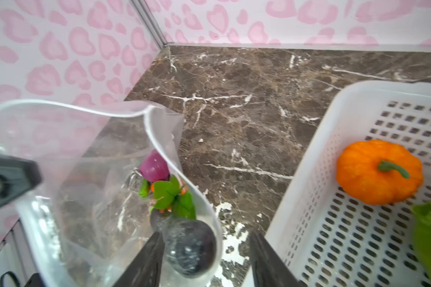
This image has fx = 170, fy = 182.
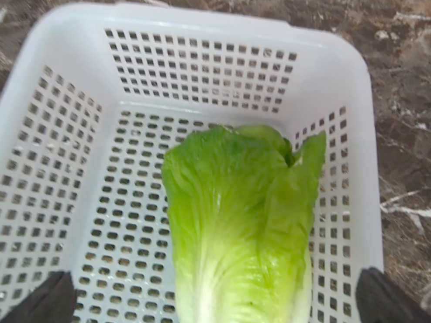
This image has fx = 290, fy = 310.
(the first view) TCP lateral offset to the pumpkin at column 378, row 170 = right 8.1 inches
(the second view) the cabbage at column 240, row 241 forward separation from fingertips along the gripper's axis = 2.8 inches
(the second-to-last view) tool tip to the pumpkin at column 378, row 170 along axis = 3.9 inches
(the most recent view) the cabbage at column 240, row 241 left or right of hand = right
